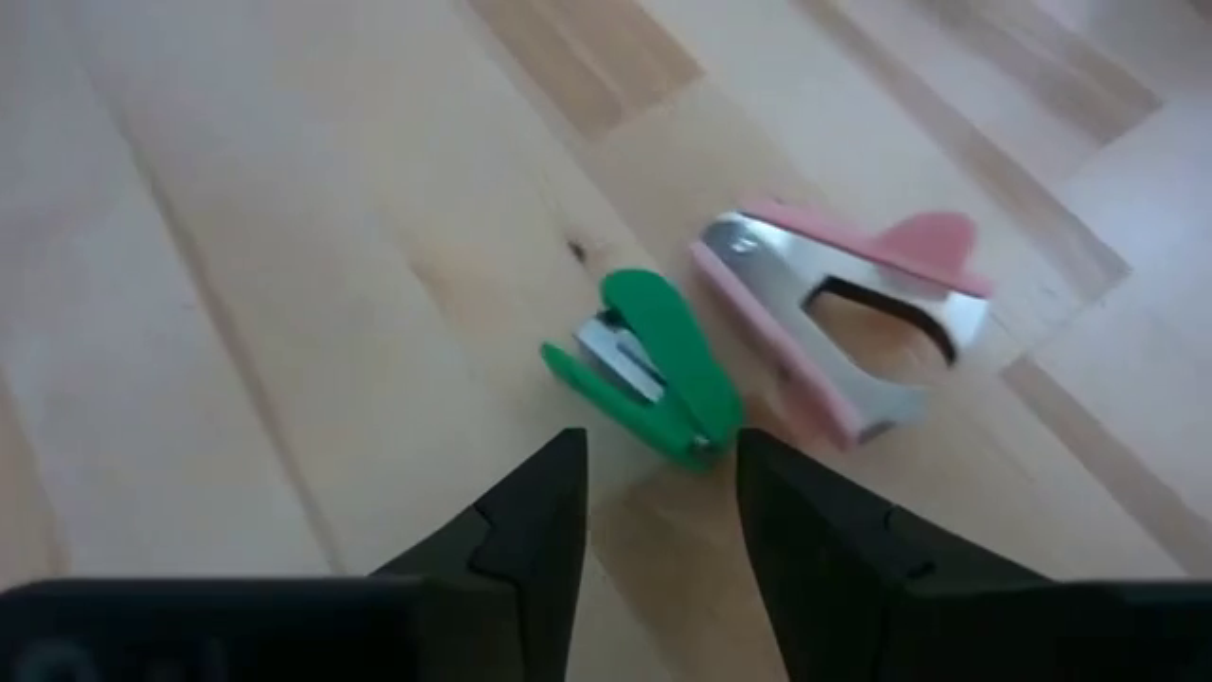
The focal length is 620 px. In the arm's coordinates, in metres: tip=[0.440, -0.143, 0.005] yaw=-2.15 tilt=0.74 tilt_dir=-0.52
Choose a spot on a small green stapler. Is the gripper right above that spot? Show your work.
Small green stapler: pixel (644, 364)
Going straight down, the gripper lands at: (665, 462)
Error right in the image: about -0.003 m
Error up in the image: about 0.018 m
Image right, in the arm's axes = (cos(yaw), sin(yaw)) = (cos(-2.15), sin(-2.15)) = (-0.547, -0.837)
Image up, in the arm's axes = (-sin(yaw), cos(yaw)) = (0.837, -0.547)
Move = error right * image right + error up * image up = -0.003 * (-0.547, -0.837) + 0.018 * (0.837, -0.547) = (0.017, -0.007) m
New position = tip + move = (0.440, -0.143) + (0.017, -0.007) = (0.457, -0.150) m
Length of the move = sqrt(0.017^2 + (-0.007)^2) = 0.018 m
Lined up (within 0.02 m)? 0.018 < 0.02, so yes
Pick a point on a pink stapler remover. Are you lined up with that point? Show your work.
Pink stapler remover: pixel (802, 298)
Going straight down, the gripper lands at: (665, 462)
Error right in the image: about 0.027 m
Error up in the image: about 0.030 m
Image right, in the arm's axes = (cos(yaw), sin(yaw)) = (cos(-2.15), sin(-2.15)) = (-0.547, -0.837)
Image up, in the arm's axes = (-sin(yaw), cos(yaw)) = (0.837, -0.547)
Move = error right * image right + error up * image up = 0.027 * (-0.547, -0.837) + 0.030 * (0.837, -0.547) = (0.010, -0.039) m
New position = tip + move = (0.440, -0.143) + (0.010, -0.039) = (0.450, -0.182) m
Length of the move = sqrt(0.010^2 + (-0.039)^2) = 0.040 m
Lined up (within 0.02 m)? 0.040 >= 0.02, so no
